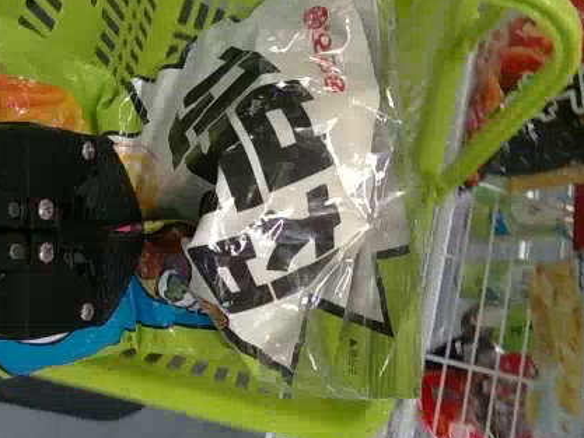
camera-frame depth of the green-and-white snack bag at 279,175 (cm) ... 16.2
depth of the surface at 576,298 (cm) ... 44.2
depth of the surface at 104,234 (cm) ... 15.4
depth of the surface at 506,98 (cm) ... 47.1
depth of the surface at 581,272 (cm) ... 44.5
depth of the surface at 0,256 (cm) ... 11.8
